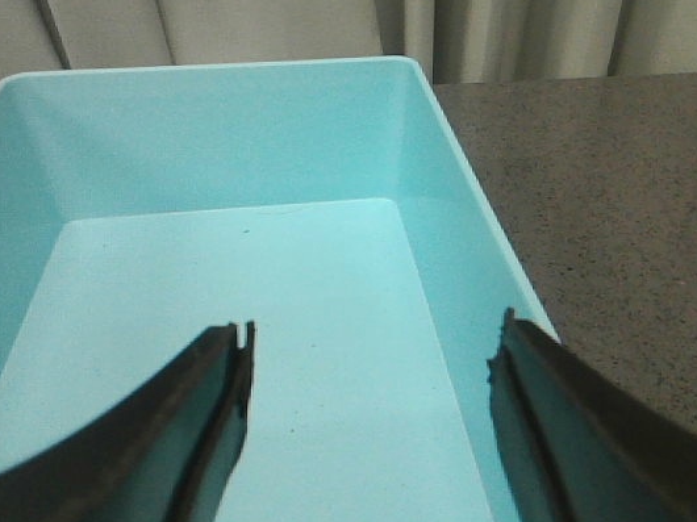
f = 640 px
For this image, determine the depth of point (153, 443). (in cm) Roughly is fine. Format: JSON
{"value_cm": 8}
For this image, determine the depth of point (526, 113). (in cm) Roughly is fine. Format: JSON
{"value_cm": 55}
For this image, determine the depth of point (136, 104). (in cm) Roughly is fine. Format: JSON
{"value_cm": 38}
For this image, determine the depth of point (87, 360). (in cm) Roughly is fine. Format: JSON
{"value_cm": 34}
